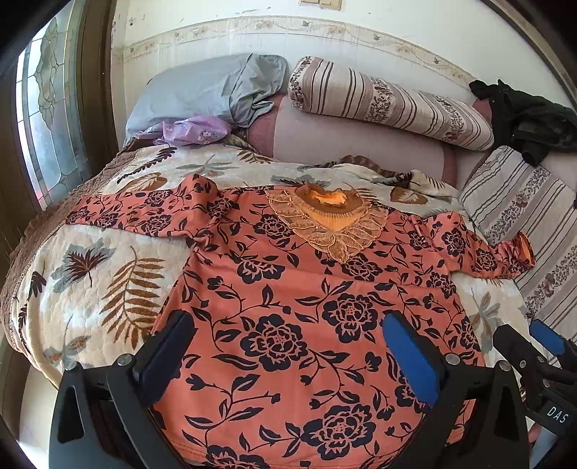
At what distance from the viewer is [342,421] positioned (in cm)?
17.7

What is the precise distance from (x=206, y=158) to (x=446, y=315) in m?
0.69

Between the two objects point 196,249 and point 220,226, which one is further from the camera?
point 220,226

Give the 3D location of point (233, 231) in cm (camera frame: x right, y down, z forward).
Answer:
(-9.6, -3.0, 38.2)

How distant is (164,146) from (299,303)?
0.68 m

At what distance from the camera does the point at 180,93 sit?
0.61 metres

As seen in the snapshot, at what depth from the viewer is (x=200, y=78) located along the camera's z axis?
0.61 metres

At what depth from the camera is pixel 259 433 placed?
0.543 feet

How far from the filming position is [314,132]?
62.7 cm

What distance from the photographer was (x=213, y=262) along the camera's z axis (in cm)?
30.3

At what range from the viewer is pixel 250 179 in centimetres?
52.8

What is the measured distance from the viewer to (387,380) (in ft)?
0.69

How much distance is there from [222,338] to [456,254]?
46.7cm

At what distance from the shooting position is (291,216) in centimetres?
43.0

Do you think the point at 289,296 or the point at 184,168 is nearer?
the point at 289,296

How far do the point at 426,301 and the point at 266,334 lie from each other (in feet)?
0.81

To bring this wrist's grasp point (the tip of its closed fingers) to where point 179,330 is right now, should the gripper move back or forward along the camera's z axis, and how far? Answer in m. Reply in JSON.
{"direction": "back", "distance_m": 0.041}

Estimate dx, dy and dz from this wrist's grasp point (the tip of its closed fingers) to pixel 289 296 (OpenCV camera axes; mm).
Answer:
(2, 27, 149)

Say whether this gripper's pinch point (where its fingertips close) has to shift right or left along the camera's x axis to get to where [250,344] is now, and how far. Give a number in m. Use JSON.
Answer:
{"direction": "left", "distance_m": 0.043}

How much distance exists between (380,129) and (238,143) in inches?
18.31

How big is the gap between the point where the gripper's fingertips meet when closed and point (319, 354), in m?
0.14

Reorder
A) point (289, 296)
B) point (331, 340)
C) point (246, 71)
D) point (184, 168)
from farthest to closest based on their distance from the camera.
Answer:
point (246, 71) → point (184, 168) → point (289, 296) → point (331, 340)

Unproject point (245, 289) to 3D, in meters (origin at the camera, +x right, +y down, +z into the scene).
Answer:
(-0.056, 0.055, 0.286)

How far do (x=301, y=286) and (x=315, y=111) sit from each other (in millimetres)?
556

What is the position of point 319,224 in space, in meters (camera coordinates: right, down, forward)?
(0.061, -0.046, 0.424)

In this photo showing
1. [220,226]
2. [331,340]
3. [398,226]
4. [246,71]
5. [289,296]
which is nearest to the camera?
[331,340]

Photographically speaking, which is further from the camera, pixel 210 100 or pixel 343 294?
pixel 210 100
